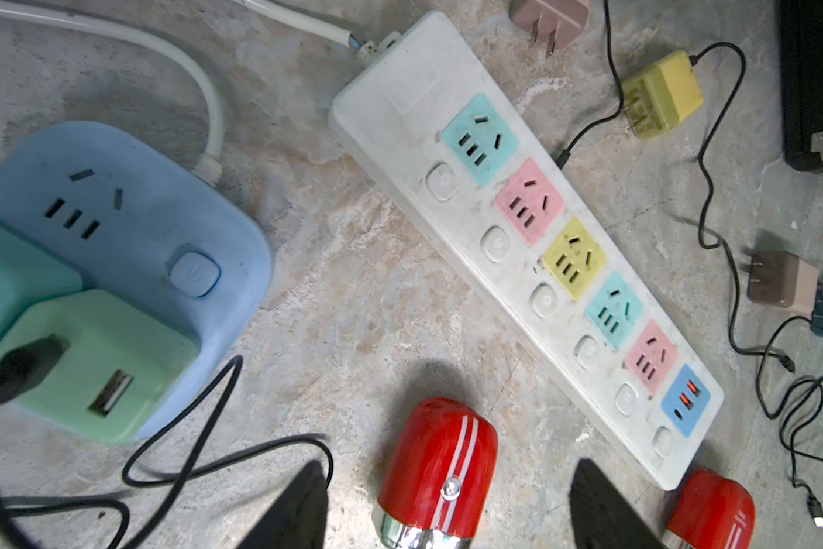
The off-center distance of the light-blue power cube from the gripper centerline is twelve centimetres left.
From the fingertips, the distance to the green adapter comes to ten centimetres.
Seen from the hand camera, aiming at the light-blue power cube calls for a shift up.
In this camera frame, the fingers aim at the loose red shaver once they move down.
